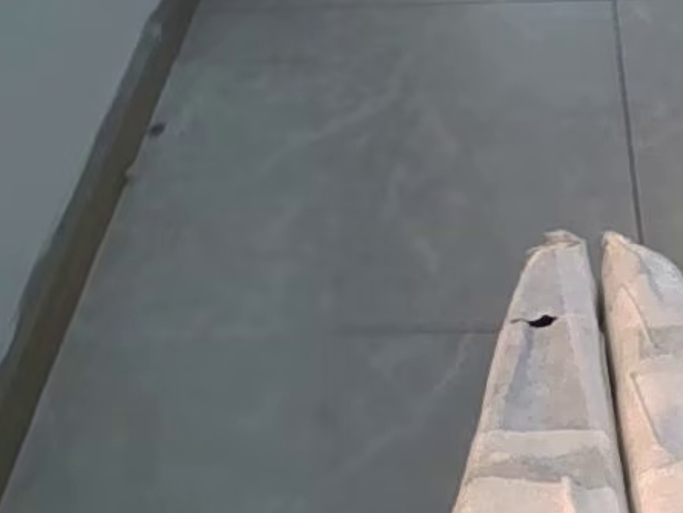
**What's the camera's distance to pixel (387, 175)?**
1.205 m

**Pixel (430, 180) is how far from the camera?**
1.185 m

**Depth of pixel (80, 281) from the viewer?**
1.132 m

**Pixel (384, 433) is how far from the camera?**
0.937 m

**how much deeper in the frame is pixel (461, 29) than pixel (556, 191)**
0.266 m

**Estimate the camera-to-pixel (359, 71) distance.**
1.365 m

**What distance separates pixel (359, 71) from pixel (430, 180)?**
0.250 m

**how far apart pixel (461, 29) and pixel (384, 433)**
0.683 m

